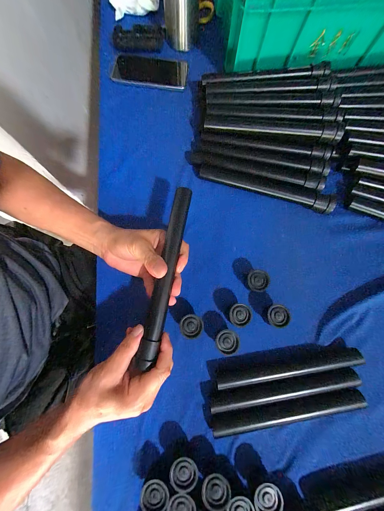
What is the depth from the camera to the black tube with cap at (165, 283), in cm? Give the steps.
Opposite edges: (187, 187), (142, 373)
Actual span parallel to the image plane ~ 26.6 cm
Apparent span = sqrt((187 - 142)**2 + (373 - 187)**2) = 191 px
Focal length ~ 200 px
Depth = focal length * actual span / apparent span = 200 * 26.6 / 191 = 27.9 cm
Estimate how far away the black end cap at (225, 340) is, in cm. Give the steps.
Opposite edges: (227, 329), (227, 354)
Actual span parallel to the image plane ~ 3.9 cm
Apparent span = 354 - 329 = 25 px
Depth = focal length * actual span / apparent span = 200 * 3.9 / 25 = 31.2 cm
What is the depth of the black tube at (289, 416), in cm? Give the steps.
Opposite edges: (211, 427), (364, 398)
Actual span parallel to the image plane ~ 22.2 cm
Apparent span = sqrt((364 - 211)**2 + (427 - 398)**2) = 156 px
Depth = focal length * actual span / apparent span = 200 * 22.2 / 156 = 28.5 cm
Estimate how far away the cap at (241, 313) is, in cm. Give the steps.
Opposite edges: (240, 303), (240, 327)
Actual span parallel to the image plane ~ 3.7 cm
Apparent span = 327 - 303 = 24 px
Depth = focal length * actual span / apparent span = 200 * 3.7 / 24 = 30.8 cm
